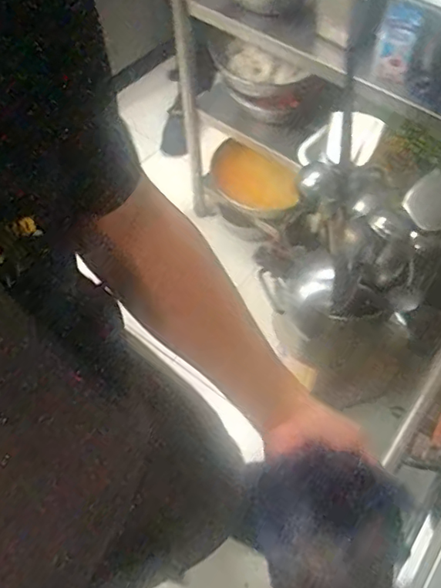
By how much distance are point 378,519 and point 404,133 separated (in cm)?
101.5

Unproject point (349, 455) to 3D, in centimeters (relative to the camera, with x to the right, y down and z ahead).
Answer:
(12.8, 15.5, 54.1)

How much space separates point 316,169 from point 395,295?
11.02 inches

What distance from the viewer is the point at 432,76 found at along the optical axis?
1.00 m

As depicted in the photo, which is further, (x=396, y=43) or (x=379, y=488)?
(x=396, y=43)

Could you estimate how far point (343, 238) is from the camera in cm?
108.3

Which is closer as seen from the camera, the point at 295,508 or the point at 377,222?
the point at 295,508

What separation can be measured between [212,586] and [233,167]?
1.20 meters

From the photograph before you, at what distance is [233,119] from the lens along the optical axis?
1.44 m

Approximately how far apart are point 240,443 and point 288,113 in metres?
1.00

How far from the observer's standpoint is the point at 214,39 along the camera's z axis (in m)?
1.32

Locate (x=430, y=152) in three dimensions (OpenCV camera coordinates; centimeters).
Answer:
(52.8, -35.6, 127.0)

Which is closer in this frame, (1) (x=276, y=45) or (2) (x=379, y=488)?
(2) (x=379, y=488)

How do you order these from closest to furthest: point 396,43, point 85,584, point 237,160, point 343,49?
point 85,584, point 396,43, point 343,49, point 237,160

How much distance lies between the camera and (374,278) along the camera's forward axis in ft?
3.32

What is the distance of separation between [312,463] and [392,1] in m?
0.82

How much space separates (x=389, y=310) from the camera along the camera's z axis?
93.3 centimetres

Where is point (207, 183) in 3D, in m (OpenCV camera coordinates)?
(-0.038, -0.338, 1.604)

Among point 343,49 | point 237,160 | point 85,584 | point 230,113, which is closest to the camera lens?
point 85,584

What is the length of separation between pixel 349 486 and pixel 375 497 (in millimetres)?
26

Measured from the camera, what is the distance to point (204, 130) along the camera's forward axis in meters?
1.49

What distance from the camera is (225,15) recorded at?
3.787ft

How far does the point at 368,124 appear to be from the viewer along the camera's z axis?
932 millimetres
